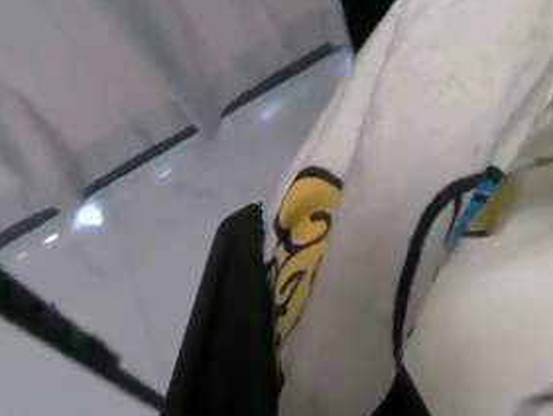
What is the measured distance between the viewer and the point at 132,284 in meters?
1.429

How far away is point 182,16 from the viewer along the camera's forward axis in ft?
4.620

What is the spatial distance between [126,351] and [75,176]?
48.3cm

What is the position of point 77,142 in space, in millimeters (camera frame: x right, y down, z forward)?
(-485, -157, 1530)

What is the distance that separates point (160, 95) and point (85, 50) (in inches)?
8.61

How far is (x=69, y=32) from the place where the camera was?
4.346 ft

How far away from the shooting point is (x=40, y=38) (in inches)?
51.48

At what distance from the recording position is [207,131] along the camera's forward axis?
1.574m

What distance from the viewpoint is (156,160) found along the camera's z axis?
160.3 cm

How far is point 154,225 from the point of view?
4.938 feet

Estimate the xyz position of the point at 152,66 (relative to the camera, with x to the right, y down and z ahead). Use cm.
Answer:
(-27.6, -31.3, 141.8)

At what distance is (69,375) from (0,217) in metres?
0.491

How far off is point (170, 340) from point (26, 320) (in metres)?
0.702

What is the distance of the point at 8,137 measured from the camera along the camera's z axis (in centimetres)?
141.3

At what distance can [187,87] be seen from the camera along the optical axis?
58.75 inches

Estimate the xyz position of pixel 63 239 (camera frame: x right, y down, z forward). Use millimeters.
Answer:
(-539, 81, 1576)
